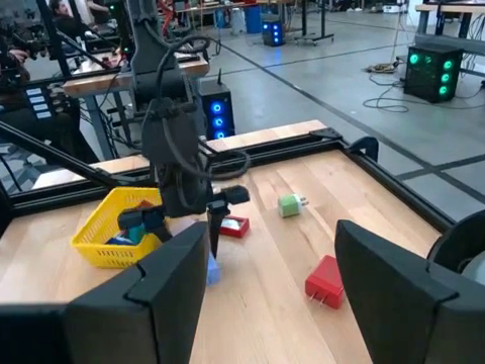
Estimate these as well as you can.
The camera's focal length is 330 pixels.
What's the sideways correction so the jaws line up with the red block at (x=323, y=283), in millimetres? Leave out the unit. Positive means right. 86
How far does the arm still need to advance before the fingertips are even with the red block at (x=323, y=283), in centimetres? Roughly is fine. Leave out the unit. 24
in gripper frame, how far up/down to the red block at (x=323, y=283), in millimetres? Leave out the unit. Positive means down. 207
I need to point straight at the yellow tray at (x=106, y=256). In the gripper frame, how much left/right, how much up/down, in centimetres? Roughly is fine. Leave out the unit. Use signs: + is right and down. [-22, 22]
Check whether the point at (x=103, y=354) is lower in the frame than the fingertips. yes
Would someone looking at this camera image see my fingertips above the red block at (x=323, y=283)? yes
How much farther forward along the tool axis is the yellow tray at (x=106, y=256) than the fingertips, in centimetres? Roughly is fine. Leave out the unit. 32
